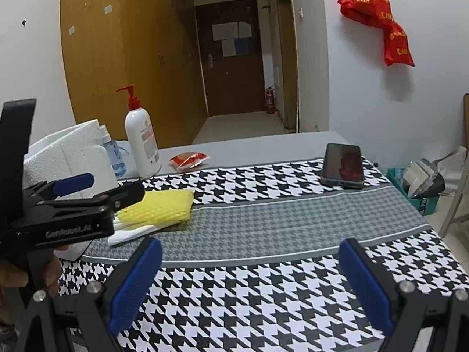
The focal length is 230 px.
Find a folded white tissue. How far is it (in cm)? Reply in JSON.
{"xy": [131, 235], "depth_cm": 27.8}
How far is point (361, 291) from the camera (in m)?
0.079
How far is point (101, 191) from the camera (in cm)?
31.7
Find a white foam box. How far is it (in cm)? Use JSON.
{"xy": [65, 155], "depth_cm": 23.7}
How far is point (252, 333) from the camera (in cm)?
16.5
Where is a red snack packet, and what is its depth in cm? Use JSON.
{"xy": [188, 159], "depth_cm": 44.6}
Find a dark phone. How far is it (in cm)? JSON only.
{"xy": [343, 165], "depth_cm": 38.9}
